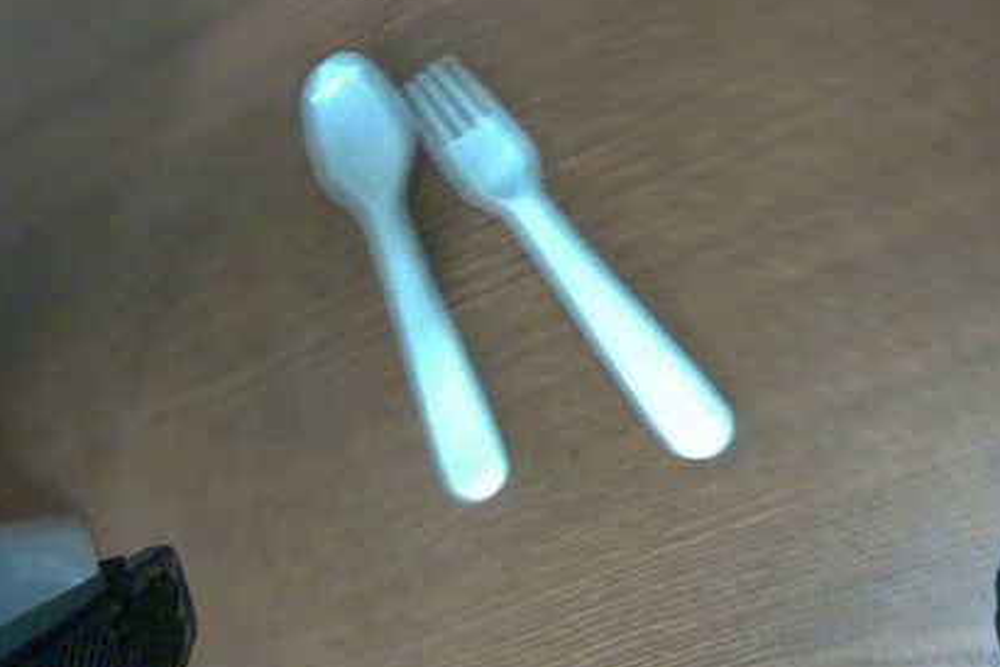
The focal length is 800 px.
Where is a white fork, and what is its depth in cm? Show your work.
Position in the image: (477, 142)
Edges: (422, 75), (723, 447)
Apparent span = √((723 − 422)² + (447 − 75)²) = 479 px
True span ≈ 16.7 cm
Depth = focal length × true span / apparent span = 800 × 16.7 / 479 = 27.9 cm
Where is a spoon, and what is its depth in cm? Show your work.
Position in the image: (353, 108)
Edges: (335, 55), (463, 498)
Apparent span = √((463 − 335)² + (498 − 55)²) = 461 px
True span ≈ 16.1 cm
Depth = focal length × true span / apparent span = 800 × 16.1 / 461 = 27.9 cm
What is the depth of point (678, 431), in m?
0.26
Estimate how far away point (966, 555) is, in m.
0.24
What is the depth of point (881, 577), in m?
0.25
